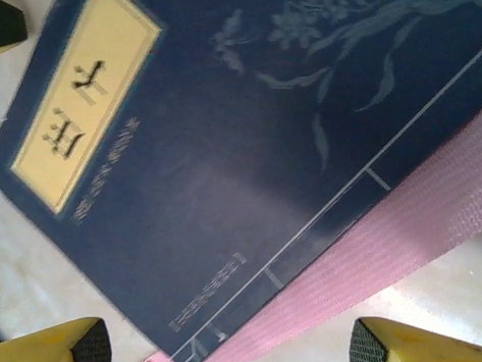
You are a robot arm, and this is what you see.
The separation between the fingertips and the book located at x=238, y=141 measures 64 mm.
In its own frame, the gripper should go toward the strap located at x=432, y=213 by 61 mm right and 13 mm up.
Along the gripper's pointing direction, the strap located at x=432, y=213 lies ahead of the fingertips by 35 mm.
